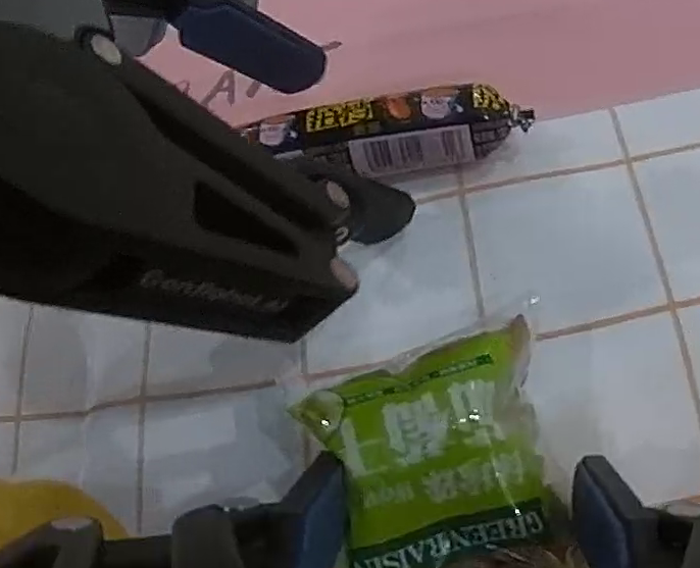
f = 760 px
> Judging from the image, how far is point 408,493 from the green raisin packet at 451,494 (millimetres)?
8 millimetres
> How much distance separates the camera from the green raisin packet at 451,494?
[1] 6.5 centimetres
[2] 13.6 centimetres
2
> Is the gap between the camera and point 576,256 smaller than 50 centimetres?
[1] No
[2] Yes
2
